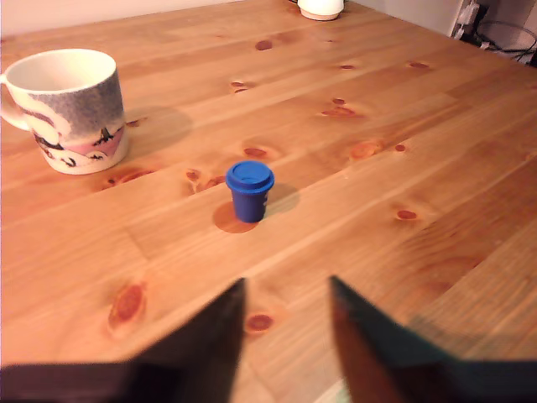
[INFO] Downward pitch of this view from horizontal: 42°
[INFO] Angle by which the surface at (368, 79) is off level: 0°
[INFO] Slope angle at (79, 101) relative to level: 85°
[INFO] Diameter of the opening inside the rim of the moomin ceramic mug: 78 millimeters
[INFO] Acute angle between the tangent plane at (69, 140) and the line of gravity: 3°
